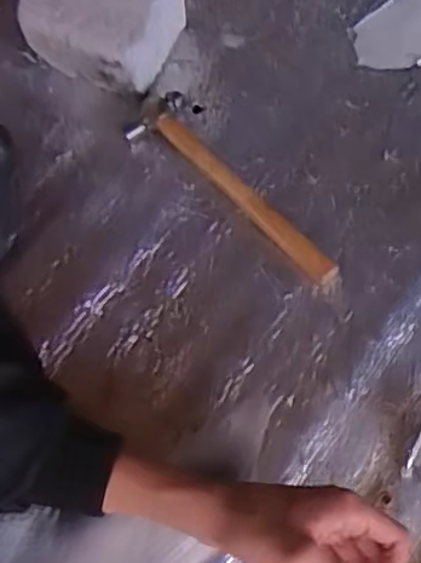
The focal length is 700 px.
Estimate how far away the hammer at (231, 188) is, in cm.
68.4
